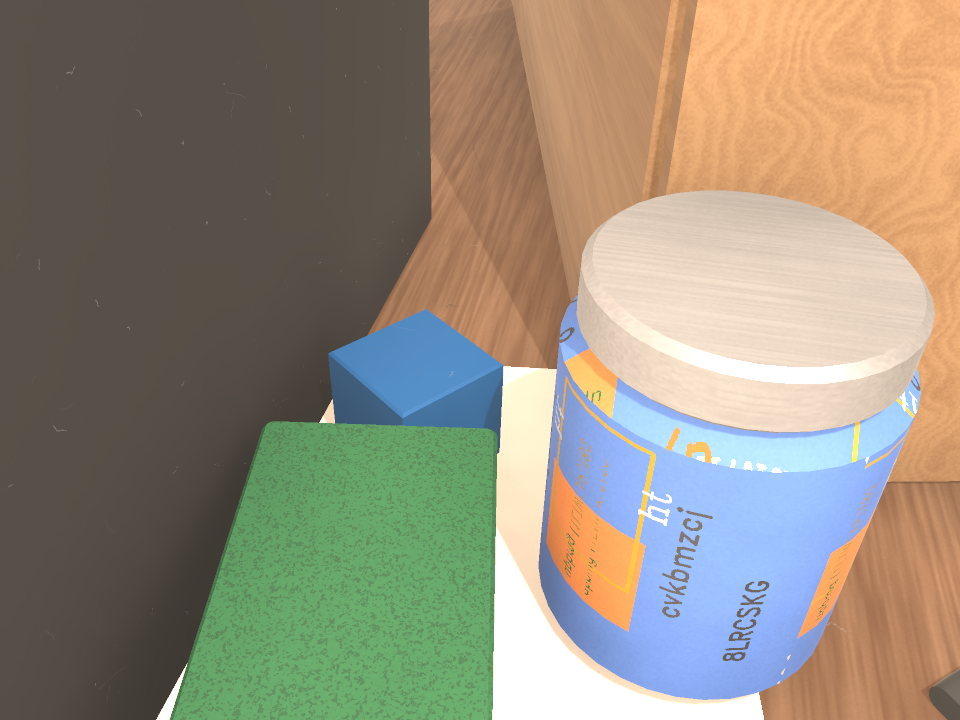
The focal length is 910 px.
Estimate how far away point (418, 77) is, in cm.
33.6
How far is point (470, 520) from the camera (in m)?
0.21
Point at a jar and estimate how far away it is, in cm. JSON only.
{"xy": [723, 434], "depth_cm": 16.3}
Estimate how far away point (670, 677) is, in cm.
20.3
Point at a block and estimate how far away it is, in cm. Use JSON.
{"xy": [417, 378], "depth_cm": 24.9}
